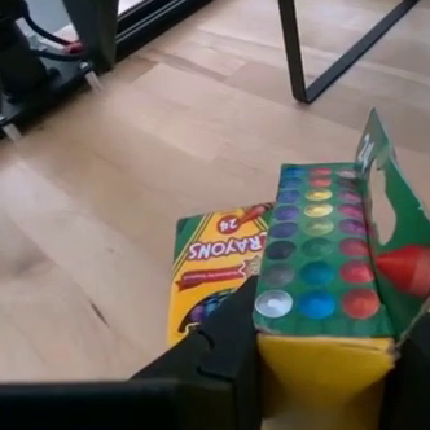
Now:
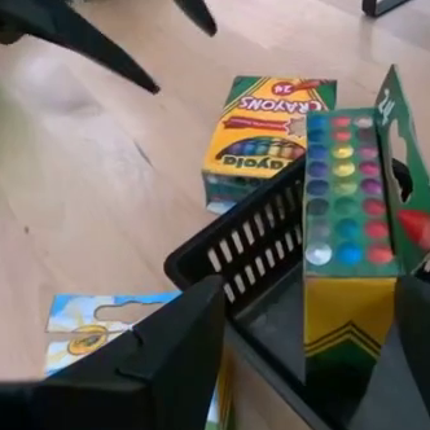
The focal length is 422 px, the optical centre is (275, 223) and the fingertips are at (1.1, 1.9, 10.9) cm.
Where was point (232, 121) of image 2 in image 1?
[185, 278]
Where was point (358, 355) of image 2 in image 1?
out of view
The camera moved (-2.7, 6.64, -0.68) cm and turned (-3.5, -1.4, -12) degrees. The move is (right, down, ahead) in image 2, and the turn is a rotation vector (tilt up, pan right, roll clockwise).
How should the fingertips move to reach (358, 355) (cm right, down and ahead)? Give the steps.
Same point in image 1: out of view, so can't triangulate
Depth by eye ≈ 13.2 cm
Right of the camera = (x − centre x) × depth ÷ focal length = (358 − 275) × 13.2 ÷ 422 = 2.6 cm
Down from the camera = (y − centre y) × depth ÷ focal length = (355 − 223) × 13.2 ÷ 422 = 4.1 cm
Offset = (right, down, depth) − fingertips = (2.6, 4.1, 13.2) − (1.1, 1.9, 10.9) = (1.5, 2.2, 2.3) cm
Would the fingertips close on that exact spot? no
